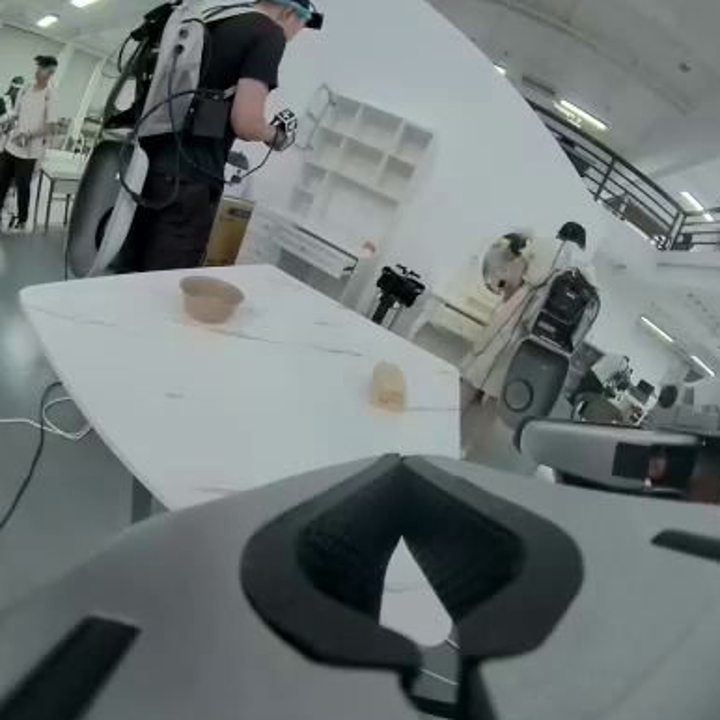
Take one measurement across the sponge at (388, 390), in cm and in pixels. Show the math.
True size ≈ 8.7 cm
Endpoints: (388, 362), (388, 409)
Apparent size = 409 − 362 = 47 px
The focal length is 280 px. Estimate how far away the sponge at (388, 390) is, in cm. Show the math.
Depth = focal length × true size ÷ apparent size = 280 × 8.7 ÷ 47 = 51.8 cm
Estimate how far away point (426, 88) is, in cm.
204.5
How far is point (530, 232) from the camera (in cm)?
229.4
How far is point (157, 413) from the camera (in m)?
0.249
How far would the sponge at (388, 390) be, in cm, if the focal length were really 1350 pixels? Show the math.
Depth = focal length × true size ÷ apparent size = 1350 × 8.7 ÷ 47 = 249.9 cm
